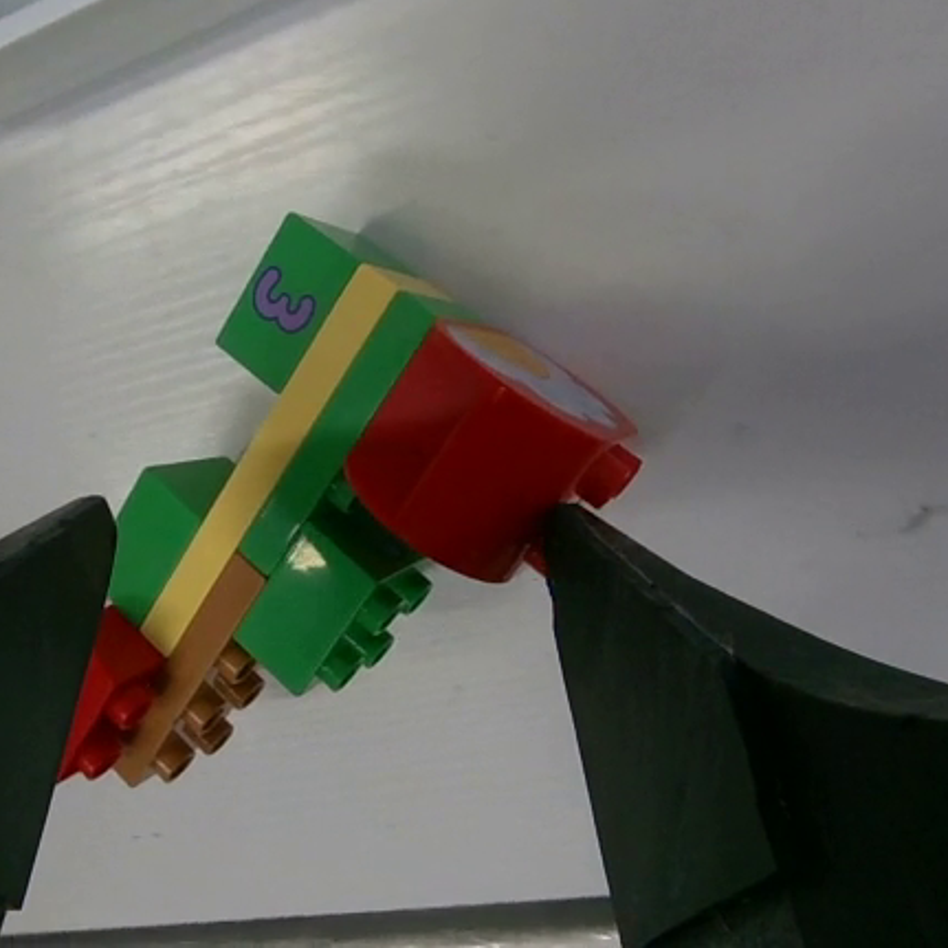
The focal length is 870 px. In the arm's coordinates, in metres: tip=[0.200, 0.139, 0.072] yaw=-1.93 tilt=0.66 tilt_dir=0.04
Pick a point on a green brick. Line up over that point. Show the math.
Green brick: pixel (170, 498)
Spot straight below the gripper: (344, 501)
Error right in the picture ≈ -0.038 m
Error up in the picture ≈ -0.006 m
Picture right, in the arm's axes = (cos(yaw), sin(yaw)) = (cos(-1.93), sin(-1.93)) = (-0.352, -0.936)
Picture up, in the arm's axes = (-sin(yaw), cos(yaw)) = (0.936, -0.352)
Move = error right * picture right + error up * picture up = -0.038 * (-0.352, -0.936) + (-0.006) * (0.936, -0.352) = (0.008, 0.038) m
New position = tip + move = (0.200, 0.139) + (0.008, 0.038) = (0.208, 0.177) m
Distance to move = sqrt(0.008^2 + 0.038^2) = 0.039 m
Lined up already (within 0.02 m)? 0.039 >= 0.02, so no
